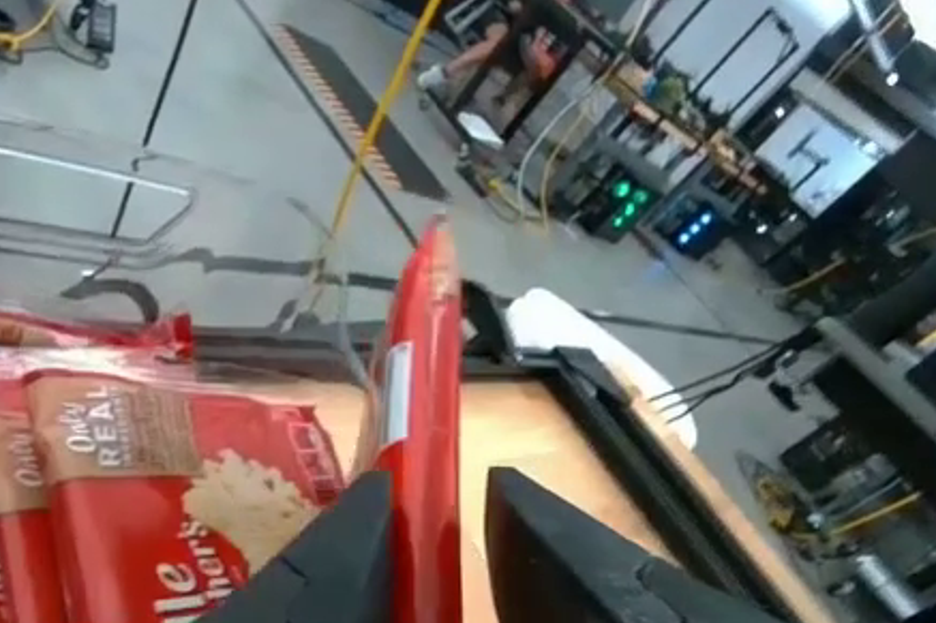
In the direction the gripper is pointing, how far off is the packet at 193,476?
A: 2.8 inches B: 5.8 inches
A
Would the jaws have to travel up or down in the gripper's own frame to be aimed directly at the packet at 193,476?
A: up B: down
B
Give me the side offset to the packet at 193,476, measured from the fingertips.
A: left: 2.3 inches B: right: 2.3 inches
A
